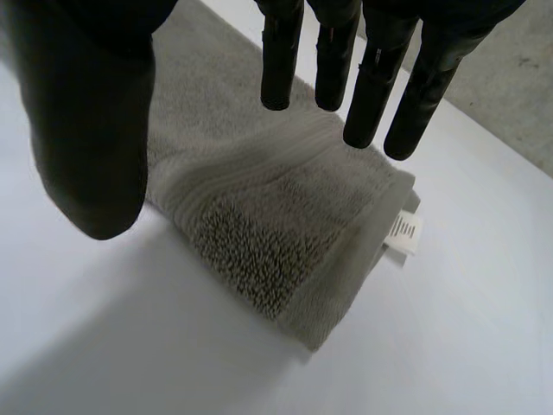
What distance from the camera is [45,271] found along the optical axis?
0.13 metres

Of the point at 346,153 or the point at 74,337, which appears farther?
the point at 346,153

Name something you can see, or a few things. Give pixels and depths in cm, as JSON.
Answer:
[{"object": "small white label", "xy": [403, 233], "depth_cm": 23.6}]

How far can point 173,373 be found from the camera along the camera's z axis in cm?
12.6

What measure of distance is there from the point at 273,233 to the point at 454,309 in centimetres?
13.7

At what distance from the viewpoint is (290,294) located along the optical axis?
0.16 meters

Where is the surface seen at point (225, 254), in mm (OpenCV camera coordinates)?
(-23, 24, 166)

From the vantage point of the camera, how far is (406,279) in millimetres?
221

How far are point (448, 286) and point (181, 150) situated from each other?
0.20 meters

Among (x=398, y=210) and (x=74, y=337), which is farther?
(x=398, y=210)

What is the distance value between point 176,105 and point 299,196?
0.347ft

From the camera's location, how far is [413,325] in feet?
0.65

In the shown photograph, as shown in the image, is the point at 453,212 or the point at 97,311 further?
the point at 453,212

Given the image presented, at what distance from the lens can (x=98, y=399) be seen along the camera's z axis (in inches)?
4.41

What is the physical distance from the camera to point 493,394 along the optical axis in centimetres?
18.9

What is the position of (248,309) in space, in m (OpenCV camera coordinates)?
(-0.012, 0.048, 0.157)

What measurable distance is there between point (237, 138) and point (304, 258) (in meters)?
0.10

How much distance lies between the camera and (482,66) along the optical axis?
1.793ft
